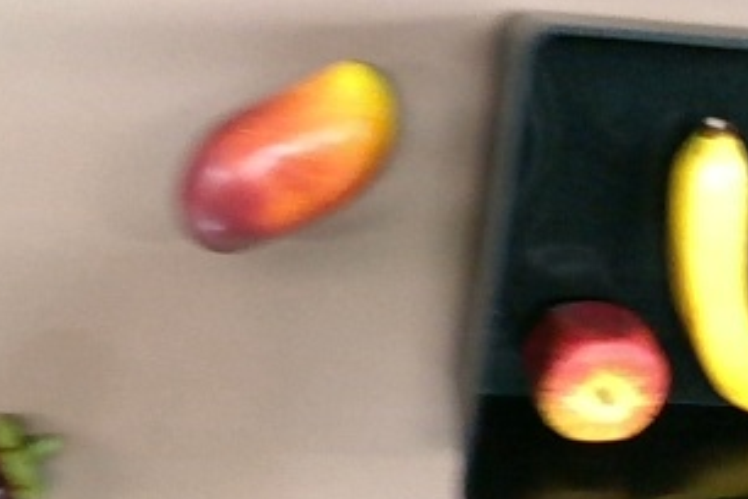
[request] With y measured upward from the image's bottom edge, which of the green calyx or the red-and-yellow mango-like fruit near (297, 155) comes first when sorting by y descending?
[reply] The red-and-yellow mango-like fruit
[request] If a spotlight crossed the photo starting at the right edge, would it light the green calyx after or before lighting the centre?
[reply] After
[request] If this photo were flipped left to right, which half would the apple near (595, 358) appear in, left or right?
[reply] Left
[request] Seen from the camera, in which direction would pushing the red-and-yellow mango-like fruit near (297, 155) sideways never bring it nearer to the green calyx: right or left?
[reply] Right
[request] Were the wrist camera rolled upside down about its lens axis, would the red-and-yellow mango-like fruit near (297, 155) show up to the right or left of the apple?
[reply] Right
